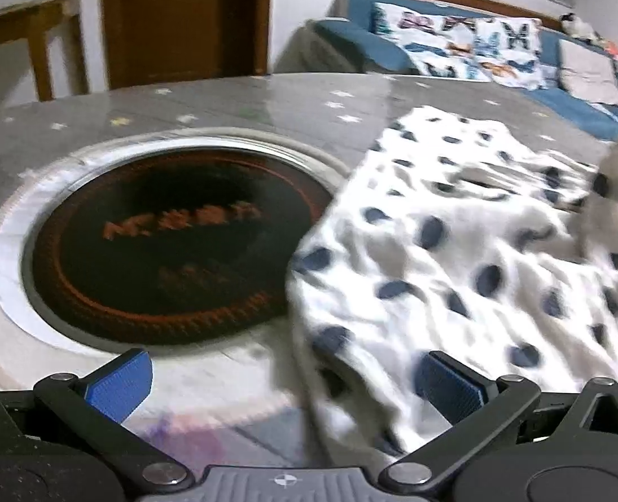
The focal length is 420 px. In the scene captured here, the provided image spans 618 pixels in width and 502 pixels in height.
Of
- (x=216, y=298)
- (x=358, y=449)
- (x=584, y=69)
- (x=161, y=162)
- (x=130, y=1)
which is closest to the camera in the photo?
(x=358, y=449)

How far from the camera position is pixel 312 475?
0.061 meters

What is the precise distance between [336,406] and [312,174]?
20.7 cm

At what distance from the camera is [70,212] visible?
0.265m

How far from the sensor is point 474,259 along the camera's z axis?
219mm

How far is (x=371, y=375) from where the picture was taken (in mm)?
156

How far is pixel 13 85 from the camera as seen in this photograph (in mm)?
1699

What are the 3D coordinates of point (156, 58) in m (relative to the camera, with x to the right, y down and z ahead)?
(-0.837, -1.073, 2.047)

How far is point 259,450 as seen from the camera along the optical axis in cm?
14.6

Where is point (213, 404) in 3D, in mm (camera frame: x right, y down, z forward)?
(-39, 63, 161)

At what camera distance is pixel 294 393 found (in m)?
0.169

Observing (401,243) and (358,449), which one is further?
(401,243)

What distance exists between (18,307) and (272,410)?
153 millimetres

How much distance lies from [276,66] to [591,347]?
2.225m

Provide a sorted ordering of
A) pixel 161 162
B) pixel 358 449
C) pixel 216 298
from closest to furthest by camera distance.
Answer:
pixel 358 449
pixel 216 298
pixel 161 162

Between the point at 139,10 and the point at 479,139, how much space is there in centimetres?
217.5

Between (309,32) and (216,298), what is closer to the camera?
(216,298)

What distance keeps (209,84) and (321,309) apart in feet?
1.328

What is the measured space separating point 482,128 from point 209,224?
31.8 centimetres

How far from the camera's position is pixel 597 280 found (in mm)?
205

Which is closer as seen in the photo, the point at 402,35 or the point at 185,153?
the point at 185,153

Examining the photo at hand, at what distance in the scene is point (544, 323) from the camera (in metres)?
0.188

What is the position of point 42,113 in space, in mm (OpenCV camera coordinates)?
(-322, -168, 415)
